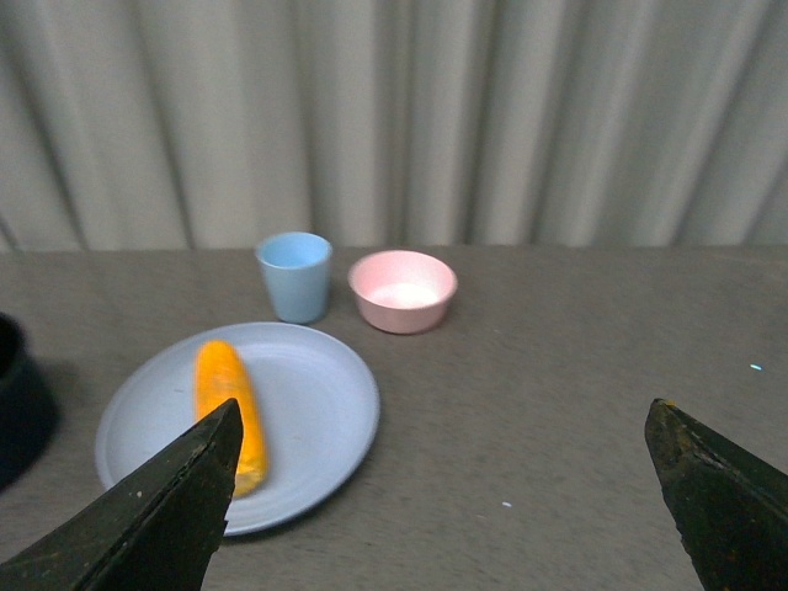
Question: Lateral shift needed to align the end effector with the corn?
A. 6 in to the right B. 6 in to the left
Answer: B

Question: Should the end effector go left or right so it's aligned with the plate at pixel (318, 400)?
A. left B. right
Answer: A

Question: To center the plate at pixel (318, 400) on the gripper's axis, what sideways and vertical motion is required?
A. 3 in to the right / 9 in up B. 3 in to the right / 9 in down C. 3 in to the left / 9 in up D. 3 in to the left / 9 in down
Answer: D

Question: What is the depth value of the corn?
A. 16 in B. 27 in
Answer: A

